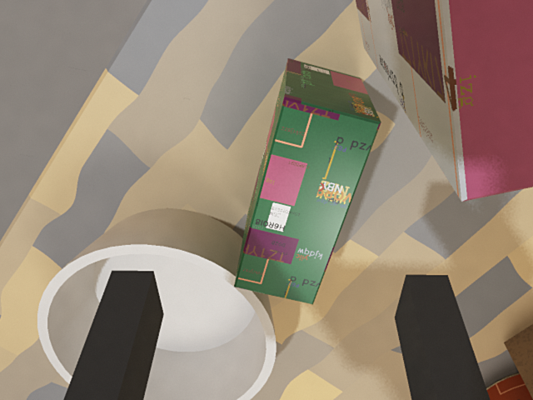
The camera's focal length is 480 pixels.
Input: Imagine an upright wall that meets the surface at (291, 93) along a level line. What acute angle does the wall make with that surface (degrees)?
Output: 0 degrees
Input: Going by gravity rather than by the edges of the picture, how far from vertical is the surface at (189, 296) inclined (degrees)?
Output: 90 degrees
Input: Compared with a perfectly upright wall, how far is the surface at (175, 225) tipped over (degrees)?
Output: 11 degrees
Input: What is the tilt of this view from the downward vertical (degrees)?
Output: 28 degrees
